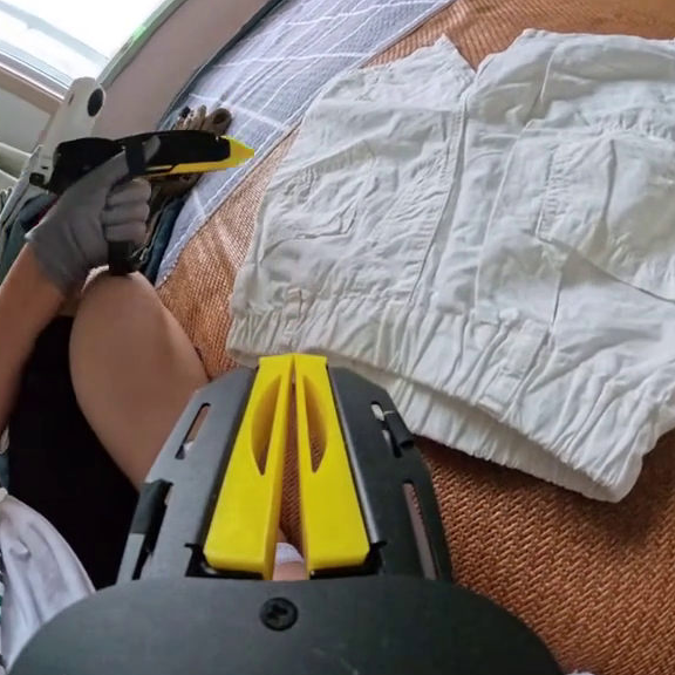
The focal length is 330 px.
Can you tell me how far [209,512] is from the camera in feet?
0.204

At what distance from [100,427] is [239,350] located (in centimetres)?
17.4

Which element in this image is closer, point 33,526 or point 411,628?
point 411,628

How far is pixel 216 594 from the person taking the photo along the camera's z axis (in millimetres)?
42

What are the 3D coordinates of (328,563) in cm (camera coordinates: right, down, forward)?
(-0.1, 4.5, 5.7)

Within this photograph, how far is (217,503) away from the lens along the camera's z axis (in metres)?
0.064

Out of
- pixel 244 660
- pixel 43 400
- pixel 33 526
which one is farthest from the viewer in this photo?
pixel 43 400

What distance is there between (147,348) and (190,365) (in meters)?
0.057

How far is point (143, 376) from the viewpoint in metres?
0.296

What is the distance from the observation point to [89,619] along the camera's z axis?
3.2 centimetres

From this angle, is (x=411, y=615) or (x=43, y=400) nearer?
(x=411, y=615)

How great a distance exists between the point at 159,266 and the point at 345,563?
75.2 centimetres

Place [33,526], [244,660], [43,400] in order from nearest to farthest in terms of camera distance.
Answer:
[244,660]
[33,526]
[43,400]

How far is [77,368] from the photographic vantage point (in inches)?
10.79

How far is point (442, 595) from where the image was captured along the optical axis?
45 millimetres

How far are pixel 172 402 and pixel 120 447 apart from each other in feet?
0.235

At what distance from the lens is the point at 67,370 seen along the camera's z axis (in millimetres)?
288

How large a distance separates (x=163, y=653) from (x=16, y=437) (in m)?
0.405

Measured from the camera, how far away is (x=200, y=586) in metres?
0.042

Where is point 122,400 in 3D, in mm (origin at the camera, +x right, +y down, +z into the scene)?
(-211, 59, 277)

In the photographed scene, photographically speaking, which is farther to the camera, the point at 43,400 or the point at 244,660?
the point at 43,400

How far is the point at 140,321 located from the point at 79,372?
8.6 centimetres

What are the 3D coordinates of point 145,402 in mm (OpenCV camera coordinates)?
(-188, 62, 286)
